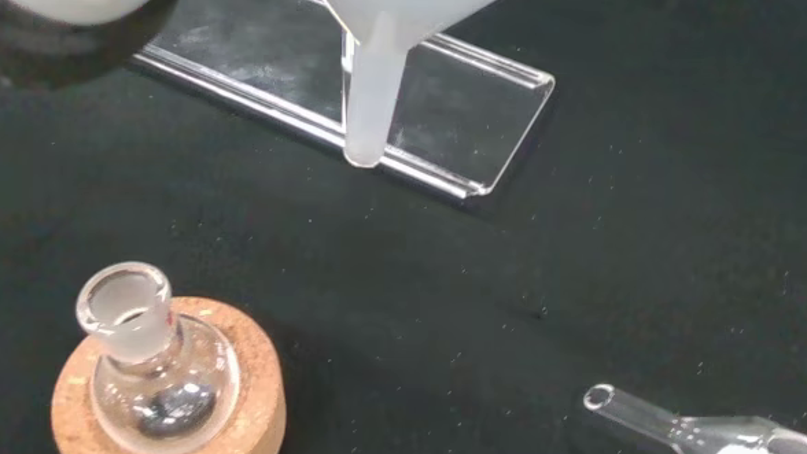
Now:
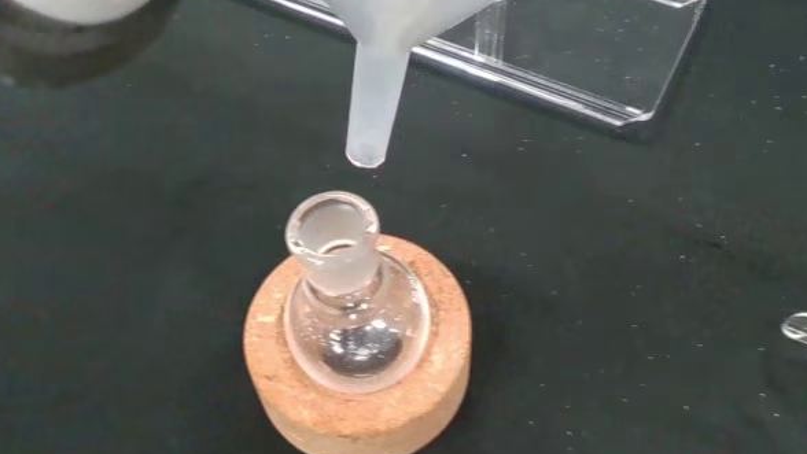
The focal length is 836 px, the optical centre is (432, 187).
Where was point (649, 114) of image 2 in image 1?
[489, 189]
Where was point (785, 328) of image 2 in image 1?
[586, 399]
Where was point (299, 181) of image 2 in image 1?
[144, 242]
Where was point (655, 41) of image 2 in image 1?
[505, 119]
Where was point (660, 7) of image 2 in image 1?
[515, 87]
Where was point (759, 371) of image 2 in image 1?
[561, 439]
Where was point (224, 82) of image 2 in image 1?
[83, 141]
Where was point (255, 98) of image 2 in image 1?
[113, 157]
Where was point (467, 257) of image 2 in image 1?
[299, 321]
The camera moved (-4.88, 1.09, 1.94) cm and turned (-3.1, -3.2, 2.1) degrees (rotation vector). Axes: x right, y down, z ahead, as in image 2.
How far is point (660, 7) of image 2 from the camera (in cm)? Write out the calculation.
Same point in image 1: (515, 87)
Lens distortion: small
Corrected for the turn = (515, 87) rotated by (3.1, 3.2, -2.1) degrees = (559, 36)
Disparity in x = 559 - 660 = -101 px
Pixels from centre = 559 - 432 = 127 px
Depth = (focal length * move right - pixels from centre * move ahead) / disparity = (836 * (-4.88) - 127 * 1.94) / (-101) = (-4079.68 - 246.38) / (-101) = -4326.06 / (-101) = 42.8 cm
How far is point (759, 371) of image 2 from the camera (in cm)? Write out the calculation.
Same point in image 1: (561, 439)
Lens distortion: small
Corrected for the turn = (561, 439) rotated by (3.1, 3.2, -2.1) degrees = (615, 387)
Disparity in x = 615 - 759 = -144 px
Pixels from centre = 615 - 432 = 183 px
Depth = (focal length * move right - pixels from centre * move ahead) / disparity = (836 * (-4.88) - 183 * 1.94) / (-144) = (-4079.68 - 355.02) / (-144) = -4434.7 / (-144) = 30.8 cm
